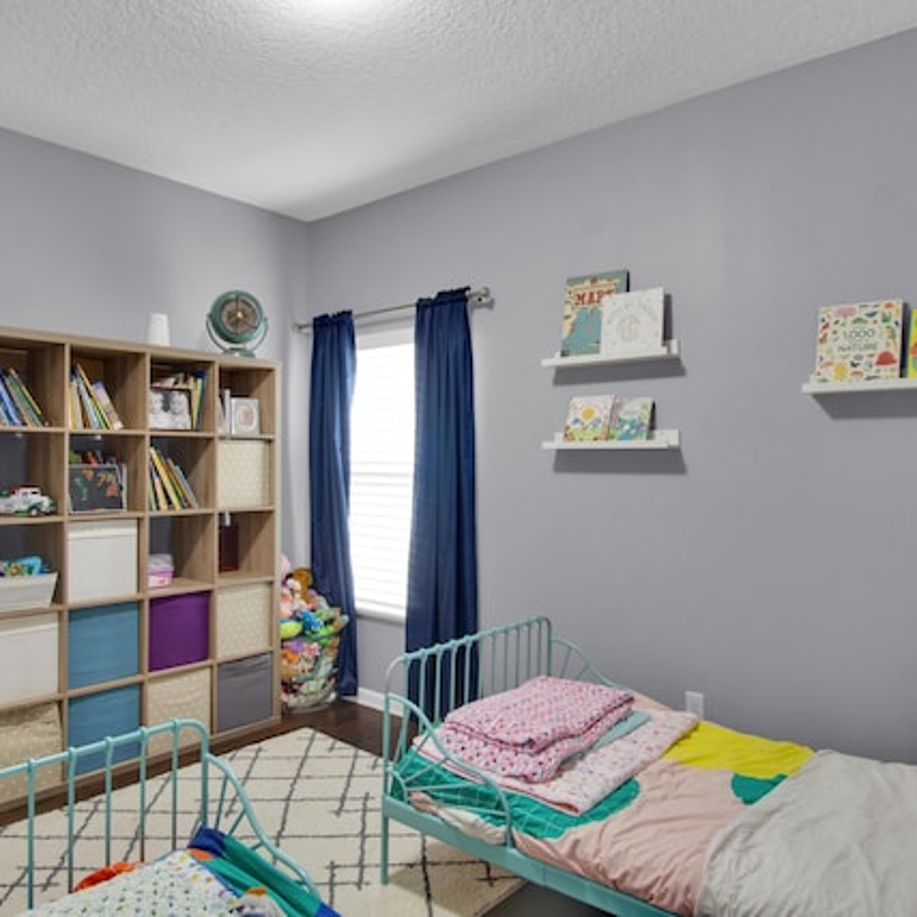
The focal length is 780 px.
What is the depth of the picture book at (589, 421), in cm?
312.5
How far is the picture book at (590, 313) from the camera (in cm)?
316.6
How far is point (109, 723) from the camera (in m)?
3.22
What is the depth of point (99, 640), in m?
3.22
